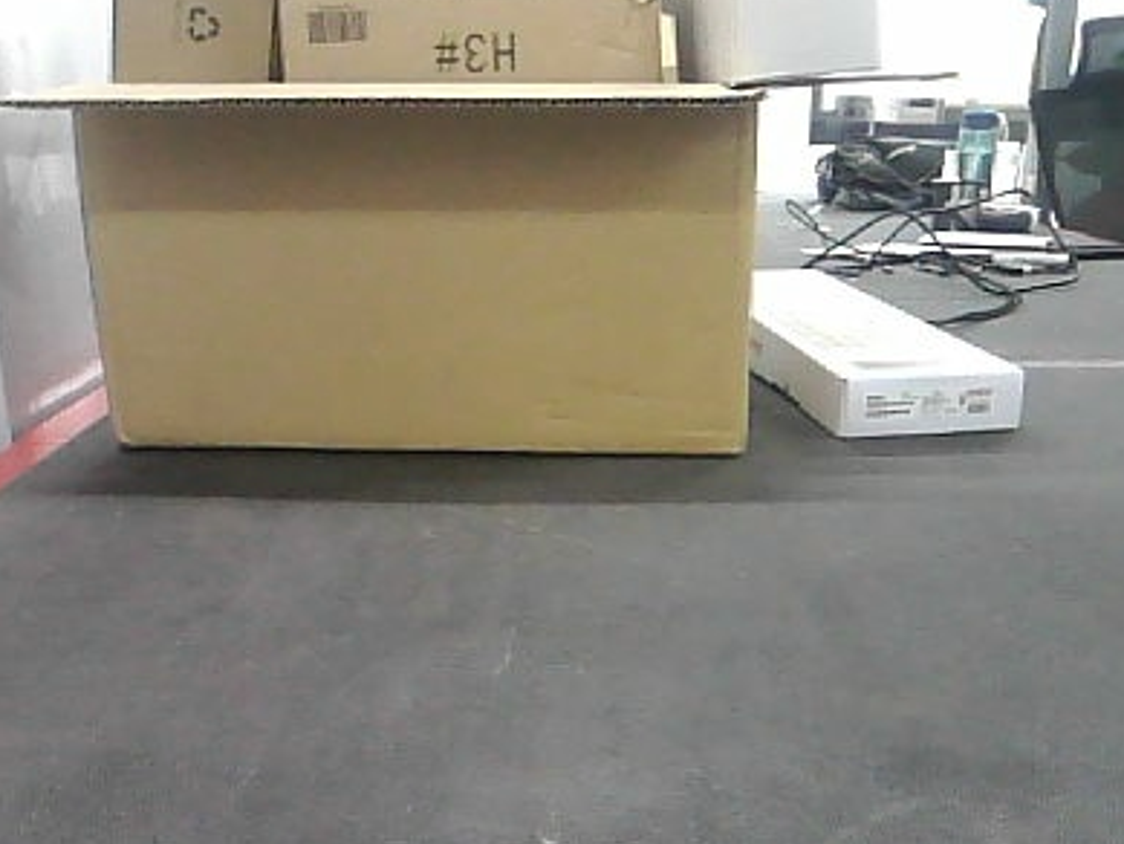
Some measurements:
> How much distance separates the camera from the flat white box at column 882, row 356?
roughly 111 centimeters
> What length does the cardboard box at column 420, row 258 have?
roughly 42 centimeters
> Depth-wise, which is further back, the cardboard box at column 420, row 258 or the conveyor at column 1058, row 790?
the cardboard box
